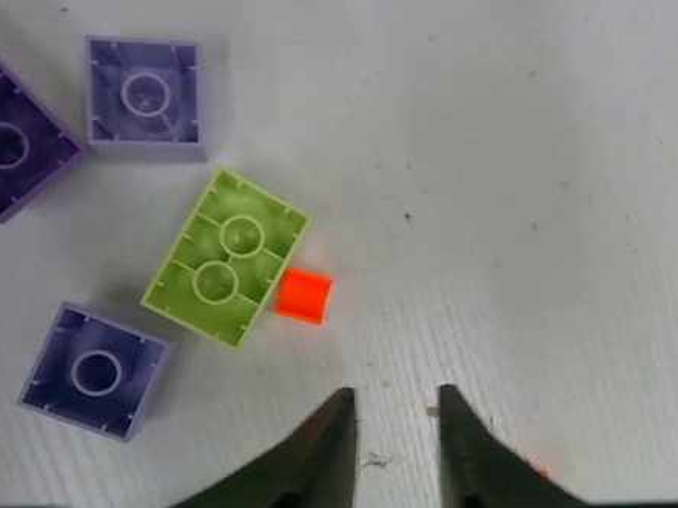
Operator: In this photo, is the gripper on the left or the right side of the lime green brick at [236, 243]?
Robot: Right
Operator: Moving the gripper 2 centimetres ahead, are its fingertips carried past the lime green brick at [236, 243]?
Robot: No
